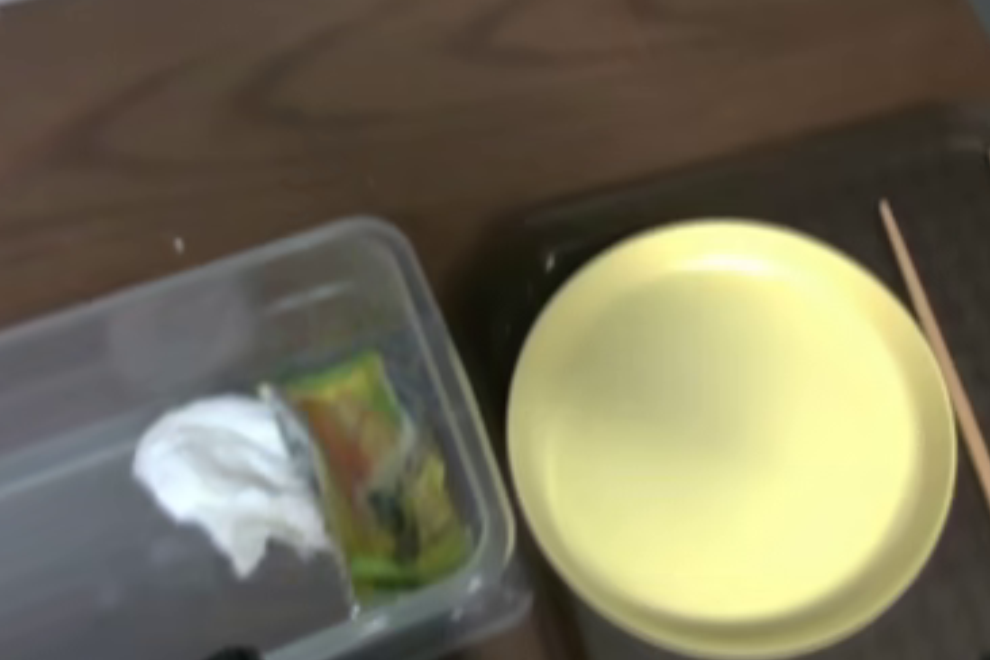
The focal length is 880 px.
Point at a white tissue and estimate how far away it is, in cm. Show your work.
Location: (217, 472)
Edges: (186, 404), (259, 561)
Apparent size = sqrt((259 - 186)^2 + (561 - 404)^2) = 173 px
Real size: about 6.7 cm
Distance = focal length * real size / apparent size = 880 * 6.7 / 173 = 34.1 cm
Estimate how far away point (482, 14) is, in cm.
44.6
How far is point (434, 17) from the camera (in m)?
0.445
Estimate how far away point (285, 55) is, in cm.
43.4
